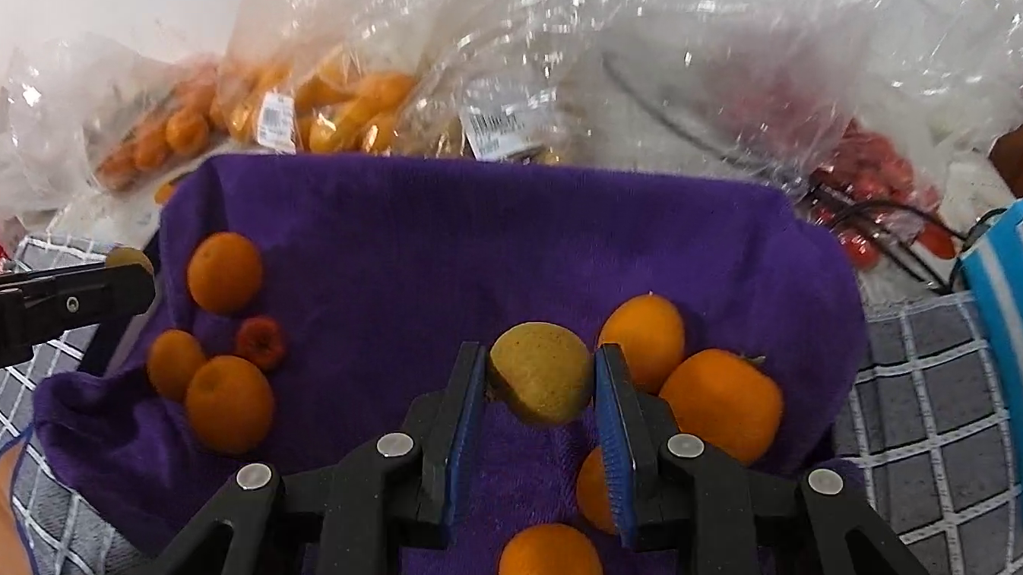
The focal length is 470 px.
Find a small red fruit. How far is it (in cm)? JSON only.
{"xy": [260, 341], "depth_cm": 17.1}
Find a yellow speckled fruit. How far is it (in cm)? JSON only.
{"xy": [543, 373], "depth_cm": 10.7}
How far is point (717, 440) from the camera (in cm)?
12.3
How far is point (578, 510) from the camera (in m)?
0.139
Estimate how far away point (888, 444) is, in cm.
14.0
